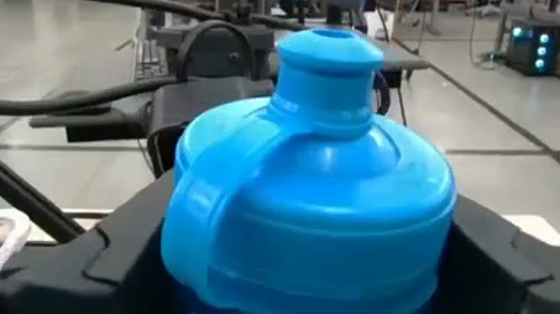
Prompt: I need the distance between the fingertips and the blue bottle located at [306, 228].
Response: 0.044 m away.

